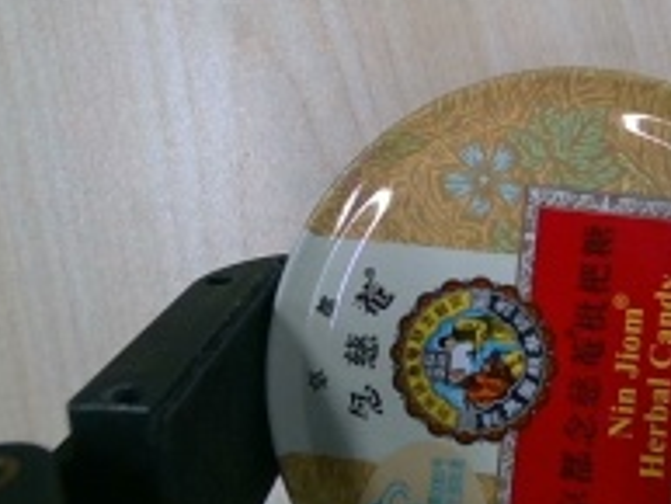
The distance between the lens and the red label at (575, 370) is 3.0 in.
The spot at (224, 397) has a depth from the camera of 3.2 in.
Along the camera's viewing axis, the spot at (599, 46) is 4.6 in out.
